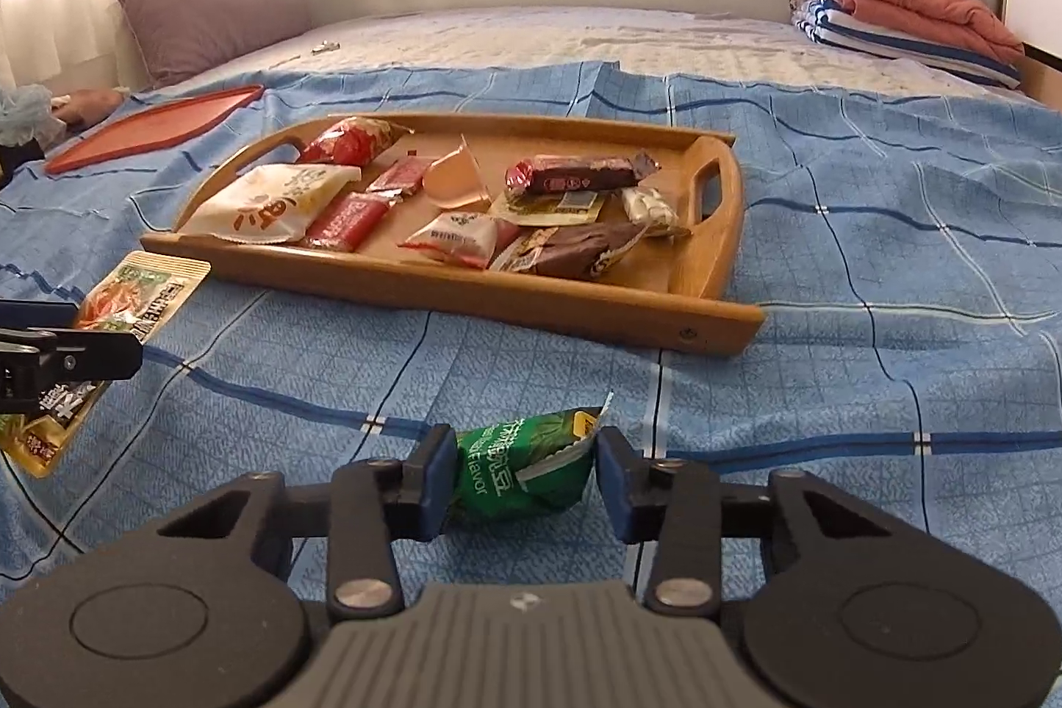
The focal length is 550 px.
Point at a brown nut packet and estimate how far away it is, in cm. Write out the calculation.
Location: (583, 251)
Edges: (504, 251), (629, 251)
Span in the image = 629 − 504 = 125 px
Real span ≈ 6.3 cm
Distance from the camera = focal length × real span ÷ span in the image = 550 × 6.3 ÷ 125 = 27.7 cm
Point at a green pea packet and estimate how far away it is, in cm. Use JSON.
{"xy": [526, 467], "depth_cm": 13.2}
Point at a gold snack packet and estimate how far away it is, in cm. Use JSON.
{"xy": [147, 288], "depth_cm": 21.6}
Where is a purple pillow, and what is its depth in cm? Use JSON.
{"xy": [195, 12], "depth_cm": 114.7}
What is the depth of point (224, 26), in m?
1.248
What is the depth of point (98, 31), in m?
0.973
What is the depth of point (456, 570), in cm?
15.7
